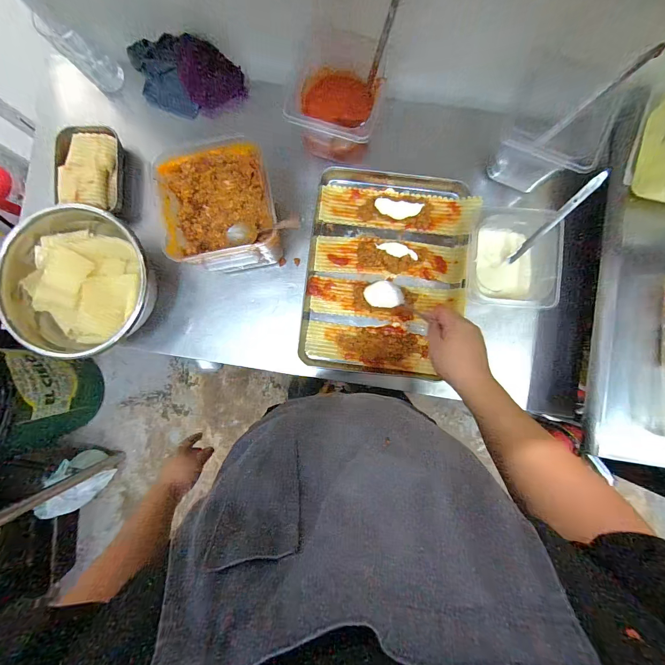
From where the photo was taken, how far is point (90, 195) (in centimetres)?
61.2

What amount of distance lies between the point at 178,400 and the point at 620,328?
1429 mm

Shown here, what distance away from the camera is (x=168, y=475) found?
0.549 meters

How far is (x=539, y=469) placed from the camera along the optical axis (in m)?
0.358

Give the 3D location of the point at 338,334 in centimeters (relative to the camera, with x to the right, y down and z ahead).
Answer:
(1.2, 0.5, 65.1)

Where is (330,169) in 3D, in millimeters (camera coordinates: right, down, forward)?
(-5, -323, 642)

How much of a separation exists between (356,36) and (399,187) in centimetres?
25.4

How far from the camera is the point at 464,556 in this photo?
20.7 cm

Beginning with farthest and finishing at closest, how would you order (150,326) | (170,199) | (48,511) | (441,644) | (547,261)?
(48,511) > (150,326) > (547,261) > (170,199) > (441,644)

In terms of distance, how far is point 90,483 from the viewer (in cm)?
120.6

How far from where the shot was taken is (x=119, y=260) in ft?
2.035

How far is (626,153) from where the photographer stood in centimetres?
55.3

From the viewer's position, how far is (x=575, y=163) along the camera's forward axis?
517mm

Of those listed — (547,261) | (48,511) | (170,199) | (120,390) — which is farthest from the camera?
(120,390)

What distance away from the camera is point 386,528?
0.223 meters

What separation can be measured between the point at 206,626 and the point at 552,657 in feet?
0.589

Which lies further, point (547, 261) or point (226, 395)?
point (226, 395)

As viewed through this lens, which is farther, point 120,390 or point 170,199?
point 120,390

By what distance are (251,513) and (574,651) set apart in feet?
0.672

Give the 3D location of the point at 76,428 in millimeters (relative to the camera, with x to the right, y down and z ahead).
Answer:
(-1043, 392, 1321)

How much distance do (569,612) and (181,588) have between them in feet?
0.742

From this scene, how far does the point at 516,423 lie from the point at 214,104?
804mm

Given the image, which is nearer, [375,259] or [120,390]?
[375,259]
